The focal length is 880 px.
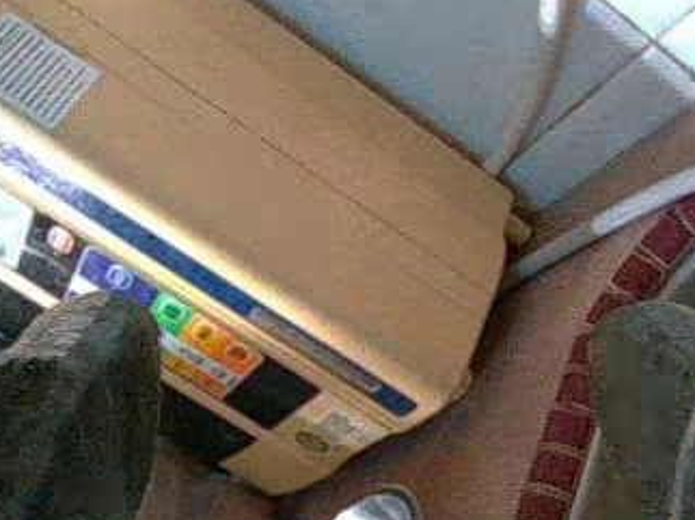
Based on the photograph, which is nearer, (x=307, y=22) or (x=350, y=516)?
(x=350, y=516)

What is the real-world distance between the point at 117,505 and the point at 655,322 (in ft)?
0.20

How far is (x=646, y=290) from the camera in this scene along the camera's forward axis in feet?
1.18

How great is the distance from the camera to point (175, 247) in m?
0.38

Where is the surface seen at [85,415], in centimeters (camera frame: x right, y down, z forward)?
(-2.3, 1.3, 7.3)

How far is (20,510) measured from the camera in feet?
0.20

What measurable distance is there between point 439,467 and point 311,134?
0.17 meters

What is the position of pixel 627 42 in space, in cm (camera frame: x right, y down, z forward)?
(12.9, -10.1, 40.3)

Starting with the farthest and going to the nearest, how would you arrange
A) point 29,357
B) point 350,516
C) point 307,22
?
point 307,22 → point 350,516 → point 29,357

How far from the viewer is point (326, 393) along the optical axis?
418mm

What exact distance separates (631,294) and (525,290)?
0.09 m

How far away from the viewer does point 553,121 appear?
45.1 centimetres

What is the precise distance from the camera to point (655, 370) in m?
0.09

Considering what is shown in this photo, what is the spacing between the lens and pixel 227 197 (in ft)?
1.27

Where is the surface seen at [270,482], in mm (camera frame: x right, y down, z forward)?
(-48, 139, 530)

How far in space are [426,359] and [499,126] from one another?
14.8cm

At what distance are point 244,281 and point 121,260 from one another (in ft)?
0.22

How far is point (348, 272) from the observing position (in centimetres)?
39.6

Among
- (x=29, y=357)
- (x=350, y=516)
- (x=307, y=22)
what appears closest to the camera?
(x=29, y=357)

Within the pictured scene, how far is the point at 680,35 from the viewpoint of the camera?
390mm

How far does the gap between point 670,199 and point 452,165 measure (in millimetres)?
133

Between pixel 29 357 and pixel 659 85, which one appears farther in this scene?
pixel 659 85
